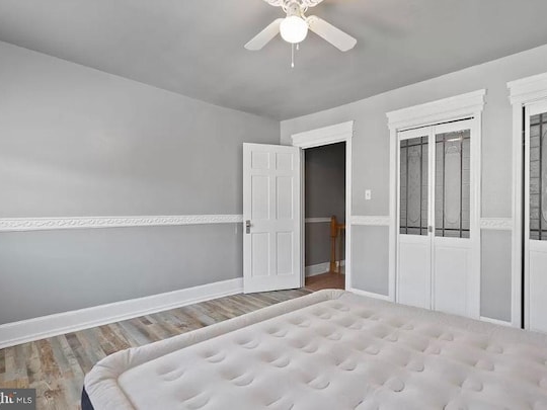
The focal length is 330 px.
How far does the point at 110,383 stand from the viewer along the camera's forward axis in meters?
1.16

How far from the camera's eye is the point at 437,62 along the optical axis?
9.16ft

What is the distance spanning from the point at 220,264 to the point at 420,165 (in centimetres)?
267

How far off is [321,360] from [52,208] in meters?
2.85

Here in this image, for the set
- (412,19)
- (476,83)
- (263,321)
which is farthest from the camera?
(476,83)

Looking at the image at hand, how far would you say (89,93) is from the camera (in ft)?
10.6

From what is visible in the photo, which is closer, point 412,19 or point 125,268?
point 412,19

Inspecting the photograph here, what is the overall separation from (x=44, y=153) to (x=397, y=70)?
3.27m

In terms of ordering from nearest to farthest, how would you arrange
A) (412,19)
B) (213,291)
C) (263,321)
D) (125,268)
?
(263,321) < (412,19) < (125,268) < (213,291)

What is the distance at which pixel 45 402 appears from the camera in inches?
77.9

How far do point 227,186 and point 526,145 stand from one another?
3202mm

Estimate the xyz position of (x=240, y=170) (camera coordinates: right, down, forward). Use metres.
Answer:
(-0.43, -0.46, 4.40)

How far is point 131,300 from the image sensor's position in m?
3.49

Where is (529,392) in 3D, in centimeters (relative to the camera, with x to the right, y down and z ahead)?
(81, 60, 99)

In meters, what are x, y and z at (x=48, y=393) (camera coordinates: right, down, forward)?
(-1.37, 1.15, 2.08)

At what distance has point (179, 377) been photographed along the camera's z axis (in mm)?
1184

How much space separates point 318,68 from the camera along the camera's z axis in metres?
3.02

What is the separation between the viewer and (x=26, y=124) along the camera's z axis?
115 inches

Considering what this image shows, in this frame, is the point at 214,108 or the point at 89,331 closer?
the point at 89,331

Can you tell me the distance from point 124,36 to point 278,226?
2728mm

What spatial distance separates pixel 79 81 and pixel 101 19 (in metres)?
1.01

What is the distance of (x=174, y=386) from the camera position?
1113 millimetres

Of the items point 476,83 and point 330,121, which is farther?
point 330,121
